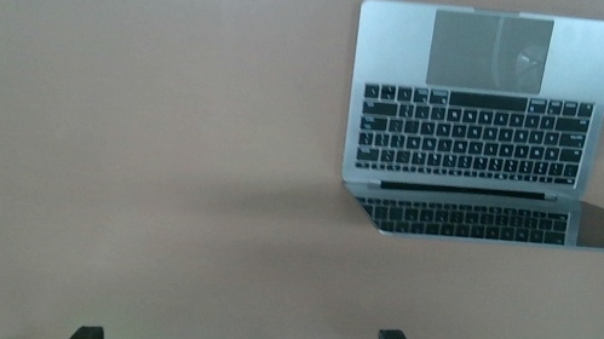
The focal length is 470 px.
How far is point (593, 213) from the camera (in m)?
0.509
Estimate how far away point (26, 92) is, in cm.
54.1
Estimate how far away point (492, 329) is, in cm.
62.4
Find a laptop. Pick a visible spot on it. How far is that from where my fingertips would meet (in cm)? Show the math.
Where the fingertips would meet: pixel (243, 338), depth: about 16.4 cm
Laptop: pixel (477, 104), depth: about 54.6 cm
Ahead = object depth - fingertip depth = 54.6 - 16.4 = 38.2 cm
Right of the fingertips: about 25.0 cm
Down from the fingertips: about -12.9 cm
Straight-line distance = sqrt(ahead^2 + right^2 + down^2) = sqrt(38.2^2 + 25.0^2 + (-12.9)^2) = 47.4 cm
